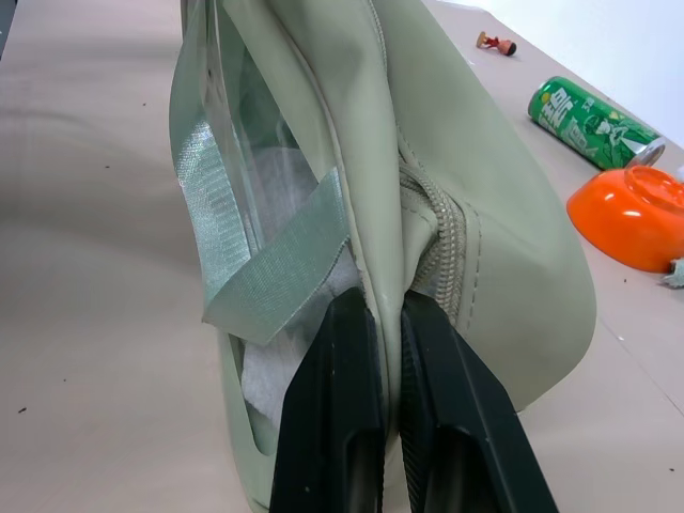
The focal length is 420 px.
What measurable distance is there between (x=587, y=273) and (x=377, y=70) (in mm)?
75

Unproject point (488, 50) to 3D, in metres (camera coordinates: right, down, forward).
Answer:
(0.254, -0.344, 0.704)

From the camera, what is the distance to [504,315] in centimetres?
10.5

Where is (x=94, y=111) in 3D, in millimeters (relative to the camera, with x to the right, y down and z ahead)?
(-193, -115, 333)

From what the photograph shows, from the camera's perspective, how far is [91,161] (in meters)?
0.292

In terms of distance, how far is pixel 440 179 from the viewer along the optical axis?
0.359 ft

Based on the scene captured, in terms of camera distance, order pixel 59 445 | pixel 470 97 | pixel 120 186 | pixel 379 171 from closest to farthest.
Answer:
1. pixel 379 171
2. pixel 470 97
3. pixel 59 445
4. pixel 120 186

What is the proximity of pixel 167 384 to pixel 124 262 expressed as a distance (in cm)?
8.2

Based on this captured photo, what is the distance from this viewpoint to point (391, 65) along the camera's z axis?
0.359 feet

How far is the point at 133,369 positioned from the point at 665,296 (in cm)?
39.3

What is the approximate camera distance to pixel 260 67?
0.375ft

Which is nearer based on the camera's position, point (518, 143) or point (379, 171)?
point (379, 171)

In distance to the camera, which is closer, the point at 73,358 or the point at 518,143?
the point at 518,143

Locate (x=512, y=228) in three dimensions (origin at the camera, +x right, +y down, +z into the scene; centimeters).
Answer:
(4.3, -0.7, 10.4)

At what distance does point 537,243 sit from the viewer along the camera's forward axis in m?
0.104

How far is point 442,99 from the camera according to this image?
0.114m

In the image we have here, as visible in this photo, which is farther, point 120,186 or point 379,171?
point 120,186

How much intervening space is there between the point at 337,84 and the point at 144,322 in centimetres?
17.0

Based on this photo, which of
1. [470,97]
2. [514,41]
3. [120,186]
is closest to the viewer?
[470,97]

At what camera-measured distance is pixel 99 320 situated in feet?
0.691

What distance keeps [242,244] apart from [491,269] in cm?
10.0

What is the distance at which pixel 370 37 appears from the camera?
0.324 ft

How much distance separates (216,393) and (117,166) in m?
0.187
